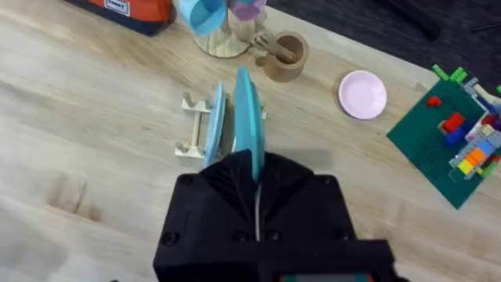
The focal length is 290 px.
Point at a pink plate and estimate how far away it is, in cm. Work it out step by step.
Position in the image: (362, 90)
Opposite edges: (362, 70), (362, 119)
Span in the image = 119 − 70 = 49 px
Real span ≈ 7.9 cm
Depth = focal length × real span ÷ span in the image = 290 × 7.9 ÷ 49 = 46.8 cm
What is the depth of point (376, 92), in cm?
45.8
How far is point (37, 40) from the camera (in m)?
0.432
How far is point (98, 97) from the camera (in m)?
0.427
